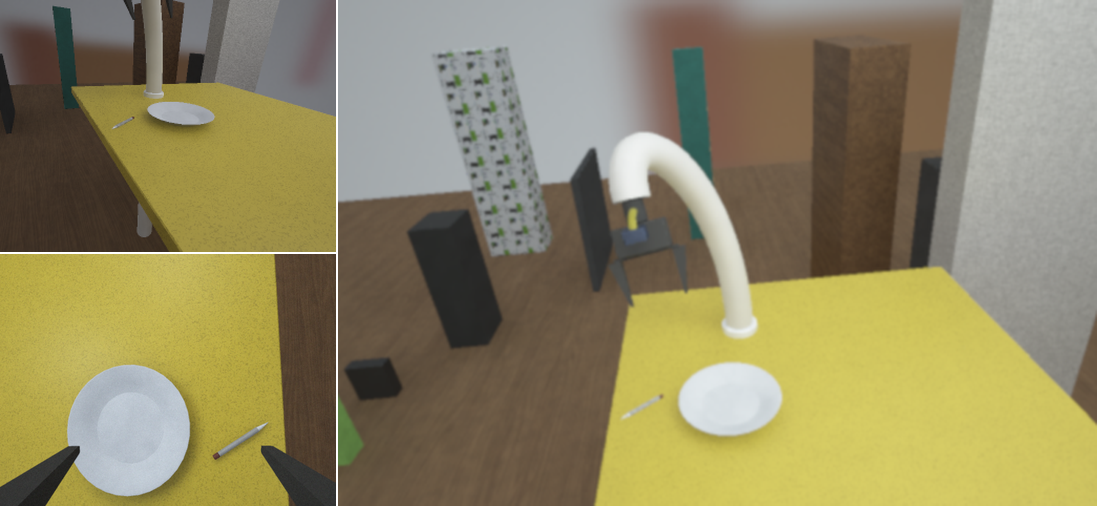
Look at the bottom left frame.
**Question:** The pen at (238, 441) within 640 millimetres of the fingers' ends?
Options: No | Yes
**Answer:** Yes

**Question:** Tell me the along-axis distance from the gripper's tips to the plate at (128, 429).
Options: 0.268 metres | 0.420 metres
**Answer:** 0.268 metres

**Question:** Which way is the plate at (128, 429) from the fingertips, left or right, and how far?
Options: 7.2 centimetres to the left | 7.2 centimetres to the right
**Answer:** 7.2 centimetres to the left

